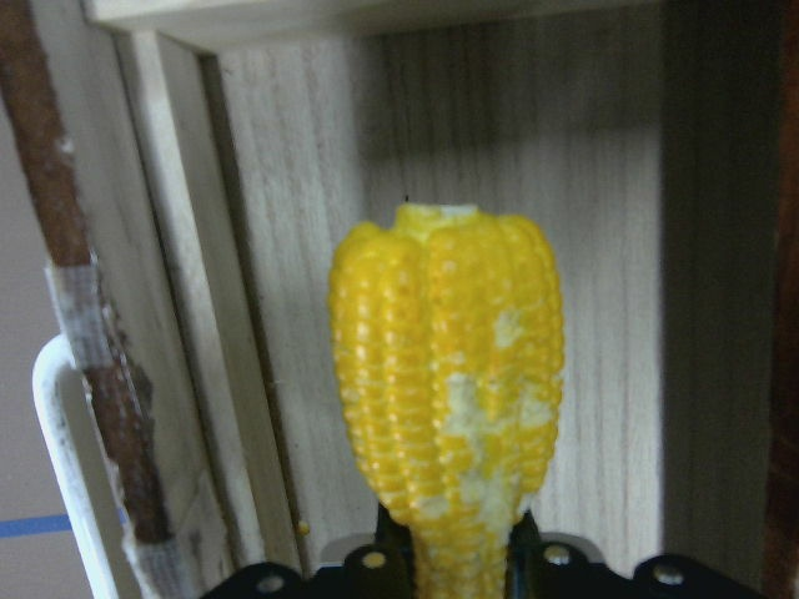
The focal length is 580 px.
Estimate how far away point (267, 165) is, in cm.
17.3
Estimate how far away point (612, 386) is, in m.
0.20
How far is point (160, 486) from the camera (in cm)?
11.9
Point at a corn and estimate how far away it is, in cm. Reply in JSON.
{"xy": [445, 300], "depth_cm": 10.4}
